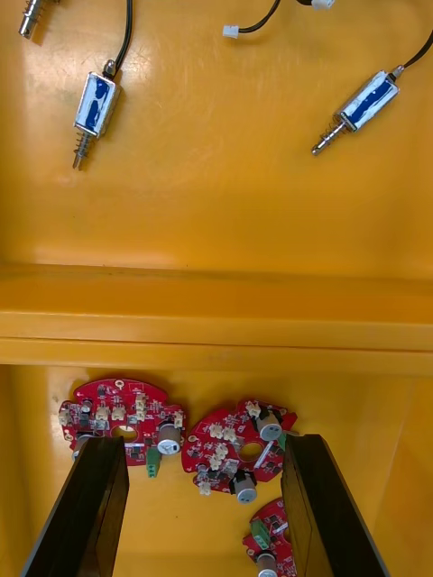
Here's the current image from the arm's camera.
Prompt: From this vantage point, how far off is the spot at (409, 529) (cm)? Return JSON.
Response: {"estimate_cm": 27.2}

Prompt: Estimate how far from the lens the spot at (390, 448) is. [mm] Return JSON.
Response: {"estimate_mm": 285}

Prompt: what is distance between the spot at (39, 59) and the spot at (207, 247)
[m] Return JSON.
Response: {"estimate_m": 0.144}

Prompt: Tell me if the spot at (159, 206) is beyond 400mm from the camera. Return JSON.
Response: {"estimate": false}

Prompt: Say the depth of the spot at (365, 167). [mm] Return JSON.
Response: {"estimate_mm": 218}

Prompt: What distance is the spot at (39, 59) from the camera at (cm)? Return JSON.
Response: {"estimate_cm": 19.6}

